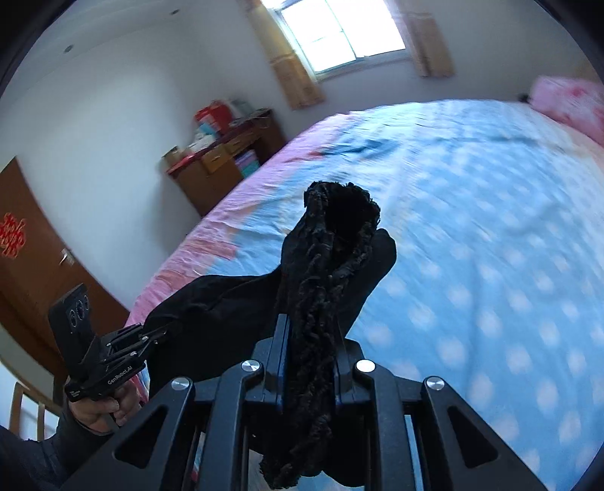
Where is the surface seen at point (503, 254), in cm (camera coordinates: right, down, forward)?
(27.6, -0.7, 23.3)

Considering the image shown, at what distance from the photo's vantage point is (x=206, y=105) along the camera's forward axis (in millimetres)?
2091

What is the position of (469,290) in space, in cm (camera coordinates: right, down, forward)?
(20.5, 3.8, 23.4)

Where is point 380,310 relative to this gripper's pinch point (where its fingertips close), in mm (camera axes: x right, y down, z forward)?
(96, 28, 151)

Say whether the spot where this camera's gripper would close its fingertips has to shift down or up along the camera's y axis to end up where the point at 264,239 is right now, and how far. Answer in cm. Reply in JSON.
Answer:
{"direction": "up", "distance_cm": 8.2}

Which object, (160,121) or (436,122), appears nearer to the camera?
(436,122)

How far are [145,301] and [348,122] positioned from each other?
1.165m

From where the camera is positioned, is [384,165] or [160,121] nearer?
[384,165]

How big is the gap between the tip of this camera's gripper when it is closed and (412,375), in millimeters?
160

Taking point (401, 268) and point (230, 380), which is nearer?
point (230, 380)

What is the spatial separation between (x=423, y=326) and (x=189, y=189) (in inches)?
88.95

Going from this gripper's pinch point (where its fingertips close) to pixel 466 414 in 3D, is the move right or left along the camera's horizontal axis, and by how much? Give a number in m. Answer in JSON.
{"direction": "right", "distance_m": 0.048}

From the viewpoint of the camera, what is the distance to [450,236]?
0.997 feet

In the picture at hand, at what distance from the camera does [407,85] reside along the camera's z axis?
1434 millimetres

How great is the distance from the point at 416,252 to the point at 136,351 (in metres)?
0.380

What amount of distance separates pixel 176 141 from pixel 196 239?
6.611ft

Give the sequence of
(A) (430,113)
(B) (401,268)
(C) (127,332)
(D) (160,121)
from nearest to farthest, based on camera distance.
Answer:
1. (C) (127,332)
2. (B) (401,268)
3. (A) (430,113)
4. (D) (160,121)

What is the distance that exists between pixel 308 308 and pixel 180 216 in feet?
7.852

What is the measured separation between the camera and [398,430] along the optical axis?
0.150 ft

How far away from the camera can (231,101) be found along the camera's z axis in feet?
6.900

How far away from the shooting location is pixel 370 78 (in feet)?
5.089

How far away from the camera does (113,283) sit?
1569 millimetres

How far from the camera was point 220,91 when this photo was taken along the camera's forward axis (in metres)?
2.175

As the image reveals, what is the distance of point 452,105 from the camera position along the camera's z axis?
76.5 centimetres

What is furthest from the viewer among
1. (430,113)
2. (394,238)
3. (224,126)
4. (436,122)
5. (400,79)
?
(224,126)

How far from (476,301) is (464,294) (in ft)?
0.067

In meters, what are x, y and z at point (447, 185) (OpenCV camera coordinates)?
(0.285, -0.147, 0.381)
